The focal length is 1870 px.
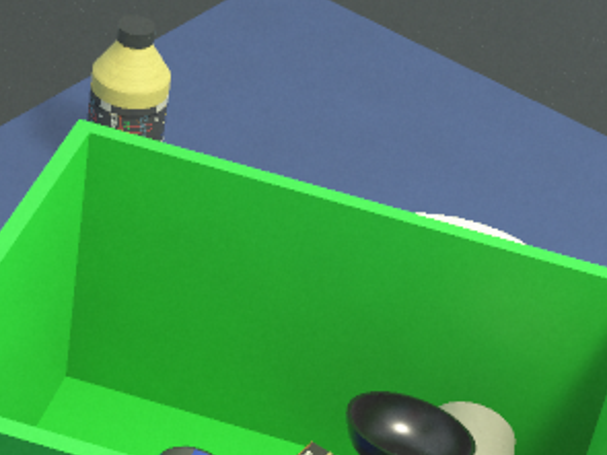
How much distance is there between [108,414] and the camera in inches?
53.18

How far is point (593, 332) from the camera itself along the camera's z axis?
1232mm

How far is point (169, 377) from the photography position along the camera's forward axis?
135.1cm

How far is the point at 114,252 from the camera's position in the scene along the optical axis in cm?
130.0

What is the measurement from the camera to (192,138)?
64.95 inches

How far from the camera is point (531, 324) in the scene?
1.241 m

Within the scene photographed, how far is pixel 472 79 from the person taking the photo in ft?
5.911
